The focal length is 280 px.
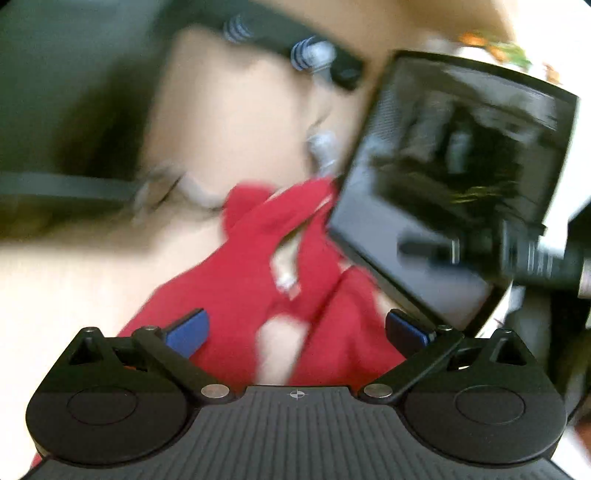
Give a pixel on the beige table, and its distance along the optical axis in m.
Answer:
[229, 122], 0.400 m

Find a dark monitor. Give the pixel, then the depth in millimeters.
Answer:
(443, 177), 347 millimeters

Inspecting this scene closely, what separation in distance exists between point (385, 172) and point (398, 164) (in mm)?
28

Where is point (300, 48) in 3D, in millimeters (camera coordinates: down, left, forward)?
(-321, -3, 368)

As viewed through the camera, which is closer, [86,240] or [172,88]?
[86,240]

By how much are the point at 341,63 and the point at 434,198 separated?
297 millimetres

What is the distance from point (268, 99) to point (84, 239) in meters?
0.350

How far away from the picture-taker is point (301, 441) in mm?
44

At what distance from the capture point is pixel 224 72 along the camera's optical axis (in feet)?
1.144

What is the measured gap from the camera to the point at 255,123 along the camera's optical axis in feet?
1.392

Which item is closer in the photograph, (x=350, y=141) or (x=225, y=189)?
(x=225, y=189)

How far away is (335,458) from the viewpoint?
3.9 cm

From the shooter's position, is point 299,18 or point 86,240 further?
point 299,18

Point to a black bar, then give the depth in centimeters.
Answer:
(296, 48), 36.9 centimeters

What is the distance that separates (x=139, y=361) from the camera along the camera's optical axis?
7.9 centimetres

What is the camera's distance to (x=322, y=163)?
1.703ft

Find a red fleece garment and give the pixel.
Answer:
(259, 266)

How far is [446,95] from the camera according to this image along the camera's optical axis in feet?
1.082

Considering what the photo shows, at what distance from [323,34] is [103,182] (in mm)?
419

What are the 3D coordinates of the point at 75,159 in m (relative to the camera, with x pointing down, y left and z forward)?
(-0.062, 0.164, 0.145)

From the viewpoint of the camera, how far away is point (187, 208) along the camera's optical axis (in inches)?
14.97
